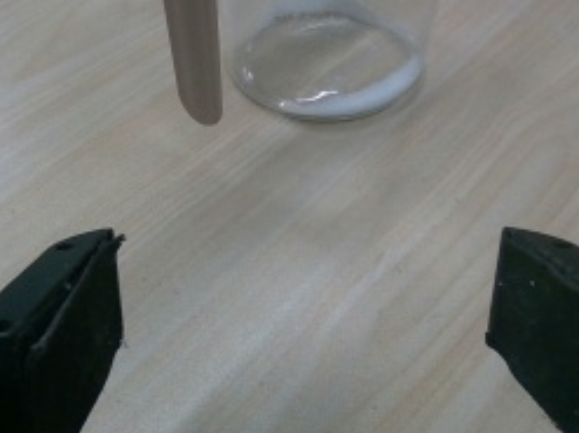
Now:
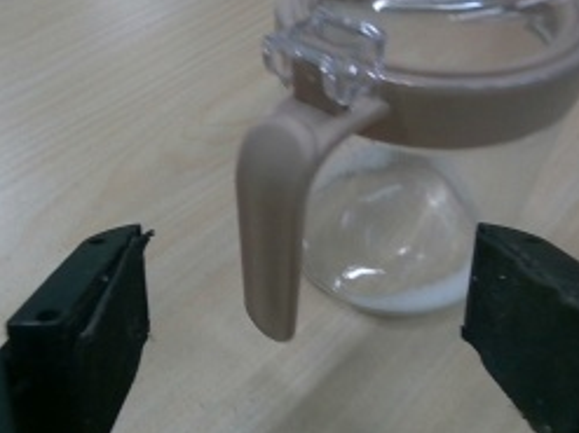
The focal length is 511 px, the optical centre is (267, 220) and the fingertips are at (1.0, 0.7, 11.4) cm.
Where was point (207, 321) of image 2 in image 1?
[153, 131]
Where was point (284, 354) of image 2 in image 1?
[220, 154]
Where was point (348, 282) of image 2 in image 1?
[285, 99]
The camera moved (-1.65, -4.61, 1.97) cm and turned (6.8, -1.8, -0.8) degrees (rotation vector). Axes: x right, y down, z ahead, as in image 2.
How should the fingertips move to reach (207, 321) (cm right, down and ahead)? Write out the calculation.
In image 1: (153, 131)
Lens distortion: small
With the camera's turn undone = (153, 131) rotated by (-6.8, 1.8, 0.8) degrees = (172, 191)
Disparity in y = 191 − 321 = -130 px
Pixels from centre = 191 − 220 = -29 px
Depth = (focal length × move down − pixels from centre × move ahead) / disparity = (511 × (-4.61) − (-29) × 1.97) / (-130) = (-2355.71 − (-57.13)) / (-130) = -2298.58 / (-130) = 17.7 cm
Right of the camera = (x − centre x) × depth / focal length = (207 − 267) × 17.7 / 511 = -2.1 cm
Down from the camera = (y − centre y) × depth / focal length = (321 − 220) × 17.7 / 511 = 3.5 cm
Offset = (right, down, depth) − fingertips = (-2.1, 3.5, 17.7) − (1.0, 0.7, 11.4) = (-3.1, 2.8, 6.3) cm
Would the fingertips close on that exact spot? no
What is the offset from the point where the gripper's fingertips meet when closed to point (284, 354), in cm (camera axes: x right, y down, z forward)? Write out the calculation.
In image 1: (220, 154)
Lens distortion: small
With the camera's turn undone = (220, 154) rotated by (-6.8, 1.8, 0.8) degrees = (237, 215)
Disparity in y = 215 − 354 = -139 px
Pixels from centre = 215 − 220 = -5 px
Depth = (focal length × move down − pixels from centre × move ahead) / disparity = (511 × (-4.61) − (-5) × 1.97) / (-139) = (-2355.71 − (-9.85)) / (-139) = -2345.86 / (-139) = 16.9 cm
Right of the camera = (x − centre x) × depth / focal length = (284 − 267) × 16.9 / 511 = 0.6 cm
Down from the camera = (y − centre y) × depth / focal length = (354 − 220) × 16.9 / 511 = 4.4 cm
Offset = (right, down, depth) − fingertips = (0.6, 4.4, 16.9) − (1.0, 0.7, 11.4) = (-0.4, 3.7, 5.5) cm
Would the fingertips close on that exact spot? no
